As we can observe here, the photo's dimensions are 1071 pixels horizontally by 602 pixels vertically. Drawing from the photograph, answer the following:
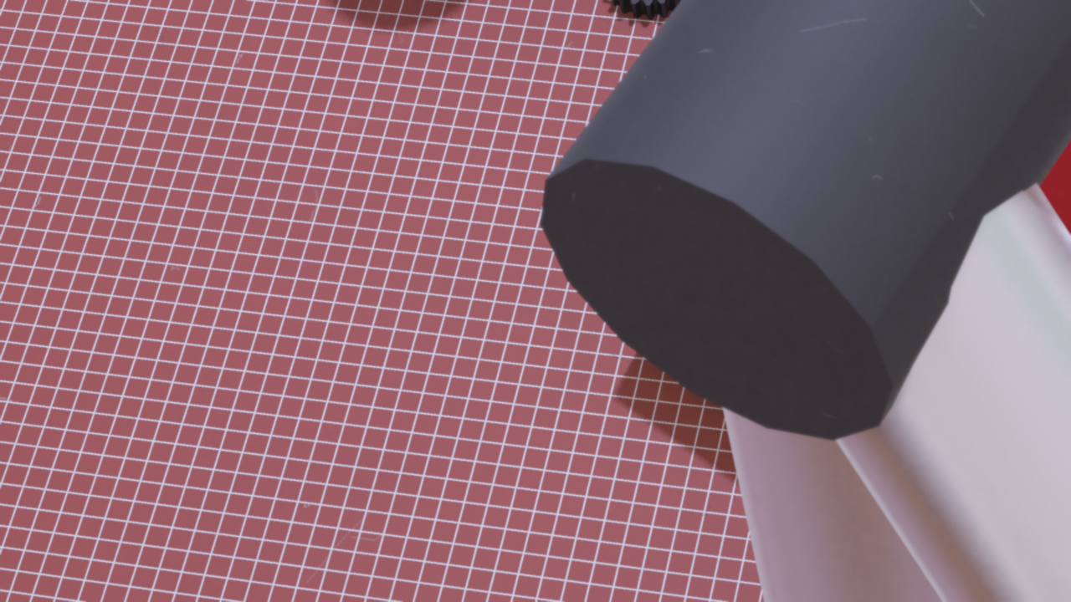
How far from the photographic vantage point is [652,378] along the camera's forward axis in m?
1.25

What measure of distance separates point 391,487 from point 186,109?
20.5cm

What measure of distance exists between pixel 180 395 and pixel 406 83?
0.17 meters

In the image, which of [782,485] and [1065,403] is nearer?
[1065,403]

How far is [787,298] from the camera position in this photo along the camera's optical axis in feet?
2.27

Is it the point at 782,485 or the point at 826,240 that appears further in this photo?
the point at 782,485

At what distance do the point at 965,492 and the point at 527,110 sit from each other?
24.59 inches

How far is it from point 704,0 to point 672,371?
0.290 ft

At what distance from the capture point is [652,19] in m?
1.34

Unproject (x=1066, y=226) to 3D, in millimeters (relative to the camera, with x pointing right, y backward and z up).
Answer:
(173, -1081, 24)

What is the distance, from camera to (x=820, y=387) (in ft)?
2.35

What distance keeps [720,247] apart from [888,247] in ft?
0.11

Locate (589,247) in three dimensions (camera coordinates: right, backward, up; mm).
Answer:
(12, -727, 12)

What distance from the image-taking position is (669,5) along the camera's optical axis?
4.396 ft

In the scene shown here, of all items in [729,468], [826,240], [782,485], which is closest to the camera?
[826,240]

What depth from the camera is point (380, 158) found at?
1319mm

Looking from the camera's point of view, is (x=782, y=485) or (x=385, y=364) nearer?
(x=782, y=485)

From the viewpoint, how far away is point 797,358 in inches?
27.98

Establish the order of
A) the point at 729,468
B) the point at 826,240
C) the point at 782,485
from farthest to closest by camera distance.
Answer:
the point at 729,468, the point at 782,485, the point at 826,240

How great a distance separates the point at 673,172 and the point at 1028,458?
0.339ft

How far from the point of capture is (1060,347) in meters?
0.71

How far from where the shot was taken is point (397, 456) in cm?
124.0

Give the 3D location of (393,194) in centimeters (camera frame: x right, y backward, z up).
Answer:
(-5.6, -130.8, 4.2)
